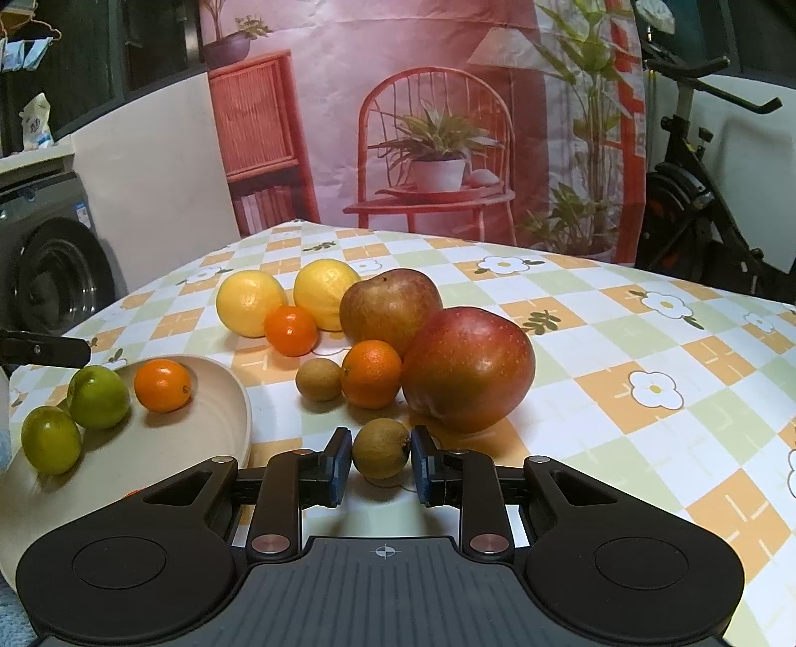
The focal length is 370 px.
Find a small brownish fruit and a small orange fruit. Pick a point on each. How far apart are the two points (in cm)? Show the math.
Small brownish fruit: pixel (379, 450), depth ≈ 13.7 cm
Small orange fruit: pixel (371, 365), depth ≈ 19.5 cm
Difference in the image plane ≈ 3.0 cm
Depth difference = 19.5 - 13.7 = 5.8 cm
Straight-line distance = √(difference in the image plane² + depth difference²) = √(3.0² + 5.8²) = 6.5 cm
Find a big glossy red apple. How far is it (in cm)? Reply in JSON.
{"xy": [471, 362], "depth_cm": 15.8}
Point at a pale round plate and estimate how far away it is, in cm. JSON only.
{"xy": [148, 448], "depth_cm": 19.1}
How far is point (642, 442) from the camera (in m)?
0.16
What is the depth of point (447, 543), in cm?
5.7
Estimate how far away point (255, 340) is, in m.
0.30
